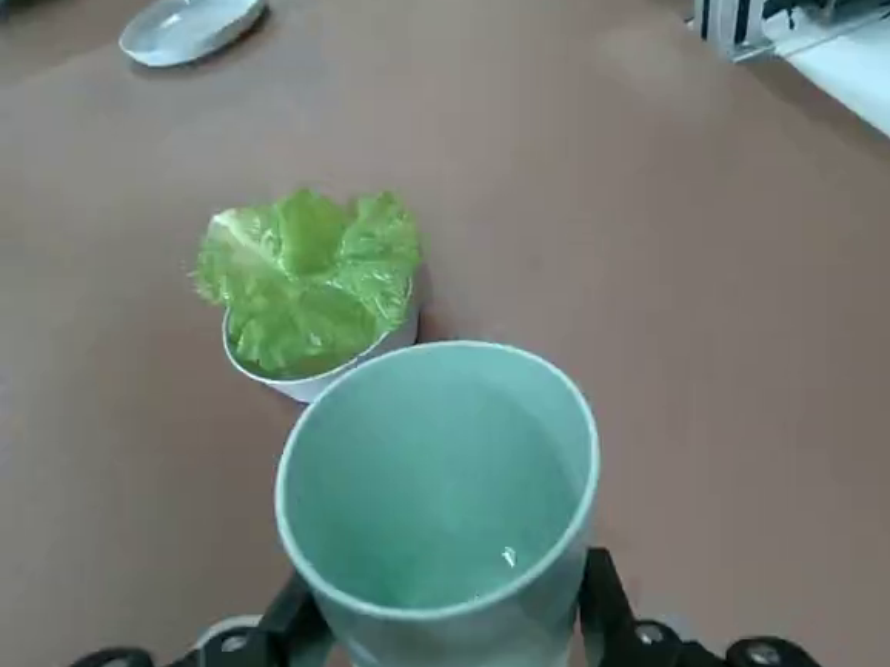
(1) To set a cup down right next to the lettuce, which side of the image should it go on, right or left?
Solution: left
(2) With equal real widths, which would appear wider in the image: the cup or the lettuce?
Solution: the cup
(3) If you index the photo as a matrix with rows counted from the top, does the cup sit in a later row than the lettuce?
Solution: yes
